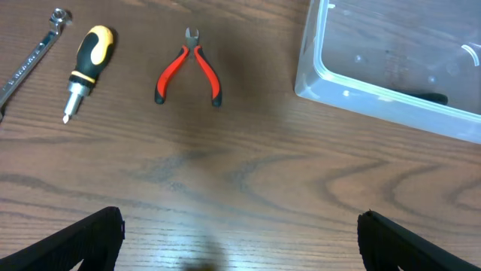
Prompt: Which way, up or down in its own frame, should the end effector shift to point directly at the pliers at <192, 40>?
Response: up

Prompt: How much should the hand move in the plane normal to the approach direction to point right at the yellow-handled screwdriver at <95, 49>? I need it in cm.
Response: left by 16.7 centimeters, then up by 3.9 centimeters

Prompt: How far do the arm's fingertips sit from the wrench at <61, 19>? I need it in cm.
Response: about 34.5 centimeters

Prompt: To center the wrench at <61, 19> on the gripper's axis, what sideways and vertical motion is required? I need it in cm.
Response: left by 22.1 centimeters, then up by 7.0 centimeters

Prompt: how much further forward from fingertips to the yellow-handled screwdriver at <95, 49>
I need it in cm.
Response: about 22.0 centimeters

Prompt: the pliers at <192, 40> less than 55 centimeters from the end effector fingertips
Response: yes

